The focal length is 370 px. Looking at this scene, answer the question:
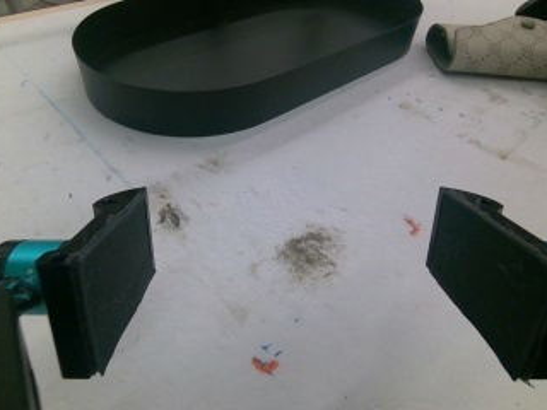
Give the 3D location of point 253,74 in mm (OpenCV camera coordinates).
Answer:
(-15, -99, 279)

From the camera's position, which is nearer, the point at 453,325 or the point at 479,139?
the point at 453,325

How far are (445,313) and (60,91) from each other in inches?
10.41

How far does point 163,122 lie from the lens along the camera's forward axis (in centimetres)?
21.1

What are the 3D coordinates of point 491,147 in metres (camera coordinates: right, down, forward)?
(0.137, -0.036, 0.239)

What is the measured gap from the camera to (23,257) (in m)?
0.074

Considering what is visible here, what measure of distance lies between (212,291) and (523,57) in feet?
0.982

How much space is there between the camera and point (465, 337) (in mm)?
146

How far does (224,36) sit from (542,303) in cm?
31.6

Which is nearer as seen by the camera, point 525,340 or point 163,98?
point 525,340

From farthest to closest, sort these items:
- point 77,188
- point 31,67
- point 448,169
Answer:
point 31,67 → point 448,169 → point 77,188

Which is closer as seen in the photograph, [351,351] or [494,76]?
[351,351]

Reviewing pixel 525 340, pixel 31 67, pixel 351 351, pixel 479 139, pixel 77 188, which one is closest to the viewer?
pixel 525 340

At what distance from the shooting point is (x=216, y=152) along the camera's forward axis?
21.3cm

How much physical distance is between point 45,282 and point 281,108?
0.644 ft

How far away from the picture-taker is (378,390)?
129 millimetres

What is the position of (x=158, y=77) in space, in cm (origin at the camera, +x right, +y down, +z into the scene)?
(-8.4, -9.2, 26.5)

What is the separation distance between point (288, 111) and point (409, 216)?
10.7 centimetres

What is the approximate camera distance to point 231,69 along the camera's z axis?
282 mm

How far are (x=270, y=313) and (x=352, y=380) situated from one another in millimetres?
38

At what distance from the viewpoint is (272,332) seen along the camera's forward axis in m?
0.140

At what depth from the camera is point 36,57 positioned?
10.90 inches

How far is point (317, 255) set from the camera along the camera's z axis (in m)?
0.168
